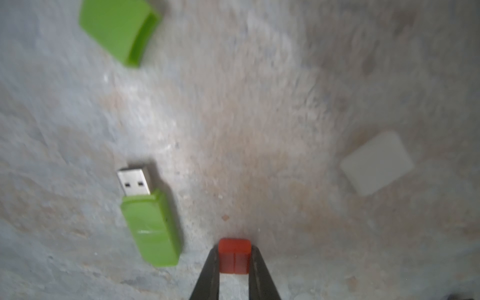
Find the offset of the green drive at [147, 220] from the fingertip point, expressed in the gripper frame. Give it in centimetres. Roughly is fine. Left: 4 cm; up: 3 cm; back: 0 cm.
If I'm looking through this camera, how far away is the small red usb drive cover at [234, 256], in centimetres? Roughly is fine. 8 cm.
